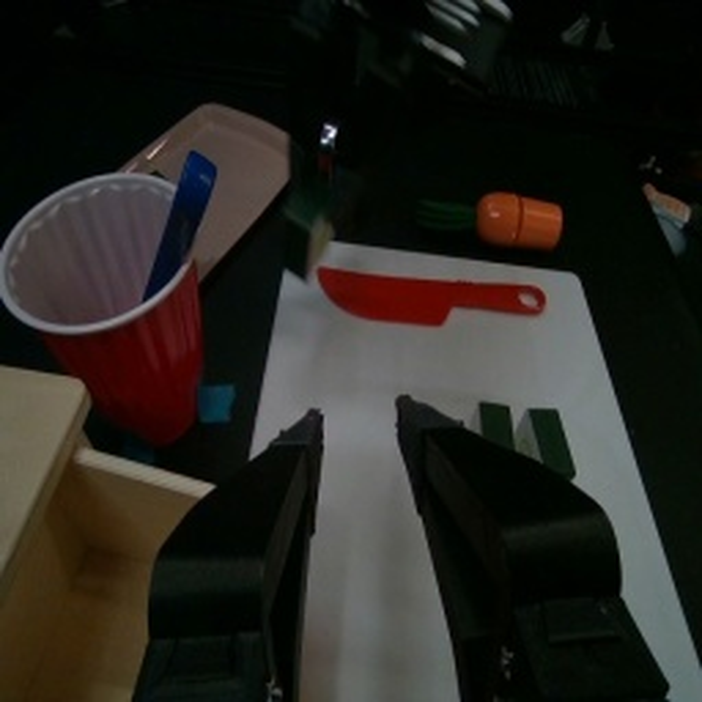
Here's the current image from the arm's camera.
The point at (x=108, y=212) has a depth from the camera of 239 mm.
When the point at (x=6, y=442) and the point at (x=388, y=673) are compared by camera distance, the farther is the point at (x=388, y=673).
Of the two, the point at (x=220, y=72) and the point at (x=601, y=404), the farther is the point at (x=220, y=72).
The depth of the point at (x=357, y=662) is 208 mm.
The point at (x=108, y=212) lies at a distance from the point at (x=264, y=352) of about 115 mm.
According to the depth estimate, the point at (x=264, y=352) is 301 mm from the camera.
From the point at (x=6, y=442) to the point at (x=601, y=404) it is 330 mm.
